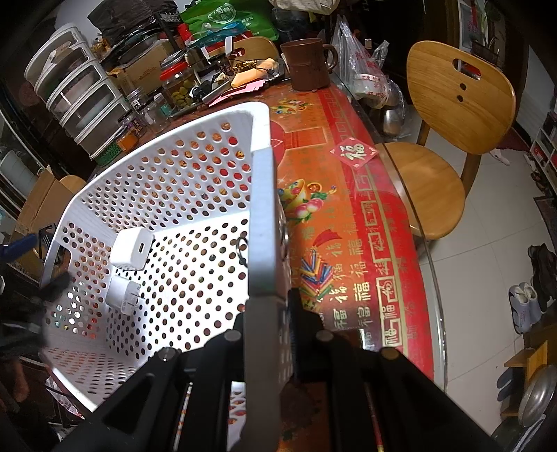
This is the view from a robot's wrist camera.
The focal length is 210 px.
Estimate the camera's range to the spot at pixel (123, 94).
Around 0.491 metres
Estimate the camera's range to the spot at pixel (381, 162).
Around 0.236 metres
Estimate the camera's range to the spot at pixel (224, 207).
Around 0.224 metres
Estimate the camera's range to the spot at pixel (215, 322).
Around 0.185 metres
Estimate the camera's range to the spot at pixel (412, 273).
Around 0.167 metres
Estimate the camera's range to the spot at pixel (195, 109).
Around 0.481 metres
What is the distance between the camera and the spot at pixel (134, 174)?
Around 0.178 metres
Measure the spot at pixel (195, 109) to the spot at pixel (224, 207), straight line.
Around 0.445 metres
